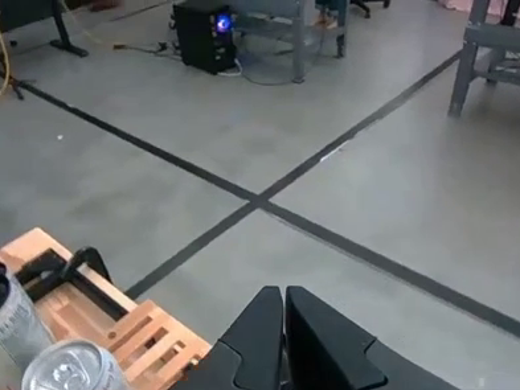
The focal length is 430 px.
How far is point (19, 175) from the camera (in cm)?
263.8
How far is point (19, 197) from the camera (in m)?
2.454
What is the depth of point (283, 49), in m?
3.770
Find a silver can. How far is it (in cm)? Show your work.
Pixel: (76, 370)
Opposite edges: (28, 368), (119, 368)
Size in pixels = 119 - 28 = 91 px
Actual size ~ 6.1 cm
Distance from the camera = focal length * actual size / size in pixels = 430 * 6.1 / 91 = 28.8 cm
